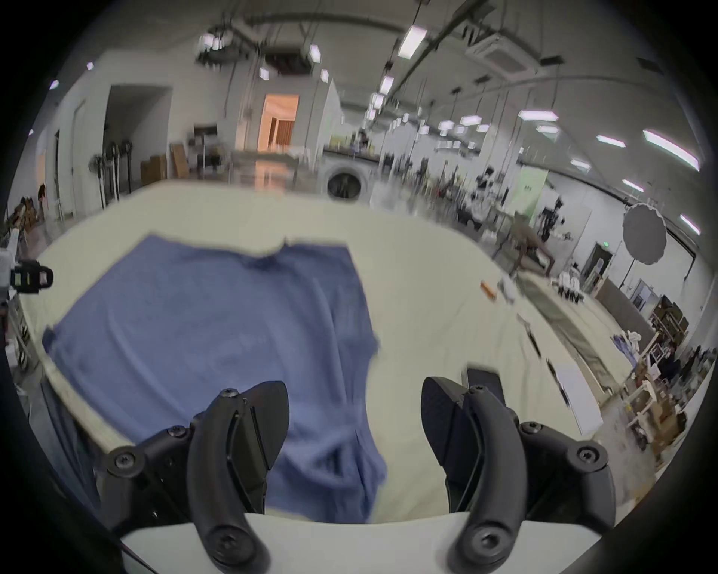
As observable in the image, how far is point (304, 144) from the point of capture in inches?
220.75

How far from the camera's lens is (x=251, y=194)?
0.900 m

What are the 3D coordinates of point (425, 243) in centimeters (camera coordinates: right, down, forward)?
(26.6, -17.9, 82.3)

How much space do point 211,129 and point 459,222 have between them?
6.990m

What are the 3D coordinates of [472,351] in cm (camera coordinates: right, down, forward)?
(23.1, 13.0, 38.1)

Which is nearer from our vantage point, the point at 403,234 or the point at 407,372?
the point at 407,372

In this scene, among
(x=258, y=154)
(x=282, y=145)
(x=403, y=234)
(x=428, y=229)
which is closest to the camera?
(x=403, y=234)

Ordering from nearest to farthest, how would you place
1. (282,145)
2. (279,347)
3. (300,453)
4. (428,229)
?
(300,453) → (279,347) → (428,229) → (282,145)

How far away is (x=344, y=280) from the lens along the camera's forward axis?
1.501ft

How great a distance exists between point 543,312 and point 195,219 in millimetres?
2004

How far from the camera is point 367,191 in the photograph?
6.814ft

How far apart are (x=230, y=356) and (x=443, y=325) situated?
403mm

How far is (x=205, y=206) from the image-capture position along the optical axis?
67.8 centimetres

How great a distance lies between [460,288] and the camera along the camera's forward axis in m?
0.582

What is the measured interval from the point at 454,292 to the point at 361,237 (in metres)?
0.352

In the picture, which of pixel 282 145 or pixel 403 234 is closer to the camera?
pixel 403 234

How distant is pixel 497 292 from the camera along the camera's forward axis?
64.6 centimetres

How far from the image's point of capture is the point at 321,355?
30.1 centimetres

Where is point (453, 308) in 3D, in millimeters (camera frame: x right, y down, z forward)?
(232, 52, 490)

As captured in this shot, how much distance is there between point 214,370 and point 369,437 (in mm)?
226

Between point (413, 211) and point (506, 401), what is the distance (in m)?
4.397

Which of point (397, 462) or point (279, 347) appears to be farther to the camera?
point (279, 347)

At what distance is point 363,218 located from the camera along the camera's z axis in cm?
89.6
